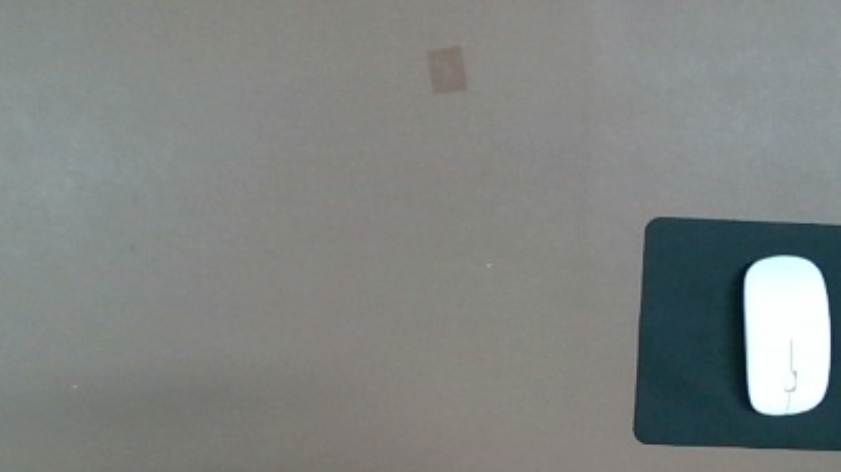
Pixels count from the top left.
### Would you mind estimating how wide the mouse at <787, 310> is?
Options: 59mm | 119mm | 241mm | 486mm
59mm

